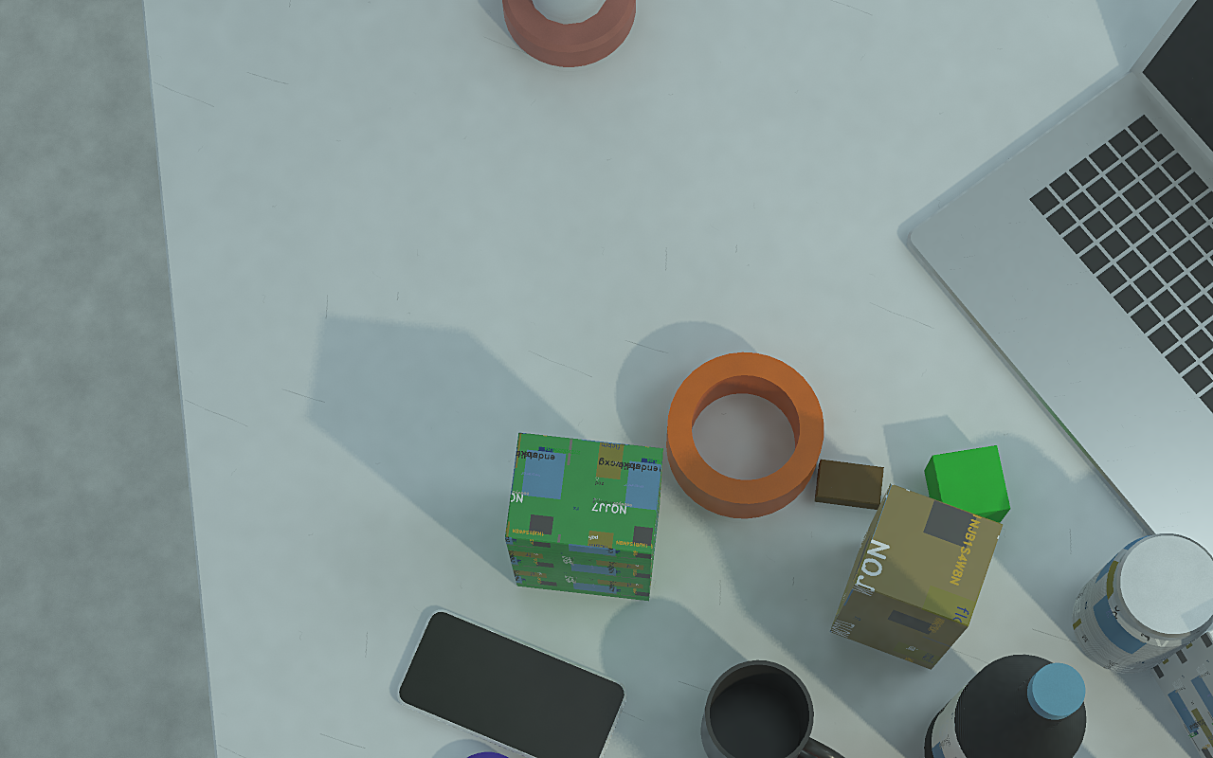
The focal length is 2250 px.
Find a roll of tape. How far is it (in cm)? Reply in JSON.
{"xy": [764, 385], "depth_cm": 160.1}
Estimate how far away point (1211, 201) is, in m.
1.66
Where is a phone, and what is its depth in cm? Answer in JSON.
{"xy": [509, 691], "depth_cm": 156.7}
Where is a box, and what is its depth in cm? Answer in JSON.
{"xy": [584, 515], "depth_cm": 143.9}
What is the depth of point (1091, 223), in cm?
165.3
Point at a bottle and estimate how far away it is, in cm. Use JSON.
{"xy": [1012, 712], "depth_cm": 133.3}
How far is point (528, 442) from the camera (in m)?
1.45
